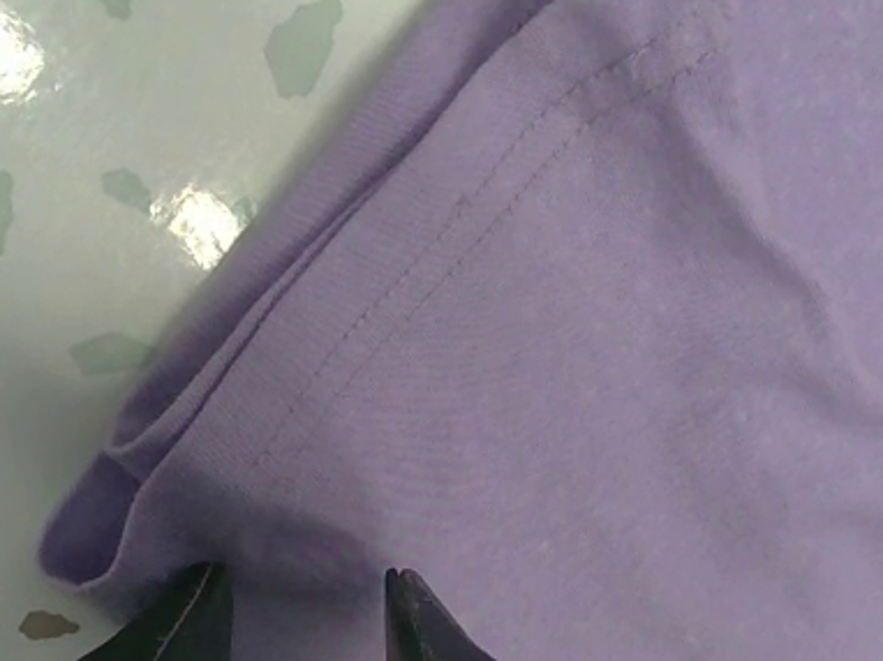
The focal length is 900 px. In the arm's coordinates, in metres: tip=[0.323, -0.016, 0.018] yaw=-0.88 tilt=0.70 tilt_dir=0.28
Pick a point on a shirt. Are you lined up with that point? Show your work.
Shirt: pixel (710, 292)
Spot straight below the gripper: (292, 570)
Offset right in the image ≈ 0.077 m
Offset up in the image ≈ 0.047 m
Image right, in the arm's axes = (cos(yaw), sin(yaw)) = (cos(-0.88), sin(-0.88)) = (0.637, -0.771)
Image up, in the arm's axes = (-sin(yaw), cos(yaw)) = (0.771, 0.637)
Move = offset right · image right + offset up · image up = 0.077 · (0.637, -0.771) + 0.047 · (0.771, 0.637) = (0.085, -0.029) m
New position = tip + move = (0.323, -0.016) + (0.085, -0.029) = (0.408, -0.045) m
Length of the move = √(0.085² + (-0.029)²) = 0.090 m
Lined up (within 0.02 m)? 0.090 ≥ 0.02, so no
